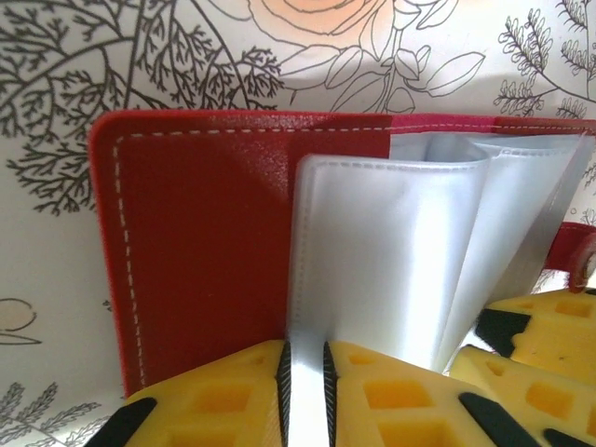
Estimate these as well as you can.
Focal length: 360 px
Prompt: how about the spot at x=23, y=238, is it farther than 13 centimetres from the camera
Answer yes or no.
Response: no

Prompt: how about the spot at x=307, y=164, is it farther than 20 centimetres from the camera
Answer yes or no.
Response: no

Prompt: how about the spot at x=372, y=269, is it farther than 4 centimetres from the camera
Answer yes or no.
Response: yes

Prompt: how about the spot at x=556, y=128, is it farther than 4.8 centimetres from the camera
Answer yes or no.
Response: yes

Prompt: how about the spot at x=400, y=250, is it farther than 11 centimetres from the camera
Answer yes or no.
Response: no

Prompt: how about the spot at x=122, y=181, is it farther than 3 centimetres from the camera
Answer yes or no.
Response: yes

